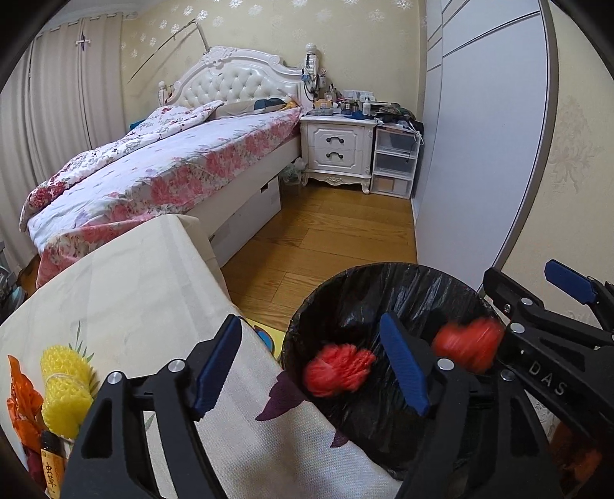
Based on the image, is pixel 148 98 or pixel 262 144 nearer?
pixel 262 144

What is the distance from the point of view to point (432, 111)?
1056mm

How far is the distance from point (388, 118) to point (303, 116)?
24.19 inches

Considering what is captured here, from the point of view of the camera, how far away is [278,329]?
2.897ft

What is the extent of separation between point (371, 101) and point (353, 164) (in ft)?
1.881

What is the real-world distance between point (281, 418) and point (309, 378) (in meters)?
0.133

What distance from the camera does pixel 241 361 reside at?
0.143m

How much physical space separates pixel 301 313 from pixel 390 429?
0.173m

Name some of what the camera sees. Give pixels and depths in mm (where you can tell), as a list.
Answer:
- red foam net (338,370)
- black bag (384,271): 314 mm
- cloth-covered table (134,288): 191 mm
- small bottle (52,465)
- yellow foam net (63,384)
- red plastic bag (466,349)

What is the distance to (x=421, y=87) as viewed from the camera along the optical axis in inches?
53.26

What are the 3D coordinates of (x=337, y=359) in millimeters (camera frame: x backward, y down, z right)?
(-255, 118, 31)

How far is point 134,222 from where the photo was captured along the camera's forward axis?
1.620 feet

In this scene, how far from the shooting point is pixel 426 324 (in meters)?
0.280

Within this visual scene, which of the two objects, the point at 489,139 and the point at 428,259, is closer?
the point at 489,139

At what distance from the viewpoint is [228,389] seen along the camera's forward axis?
0.127 meters

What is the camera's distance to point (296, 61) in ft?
4.921

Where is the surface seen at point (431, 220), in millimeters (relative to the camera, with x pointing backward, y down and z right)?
(-981, -172, 563)

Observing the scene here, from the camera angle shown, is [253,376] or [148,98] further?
[148,98]
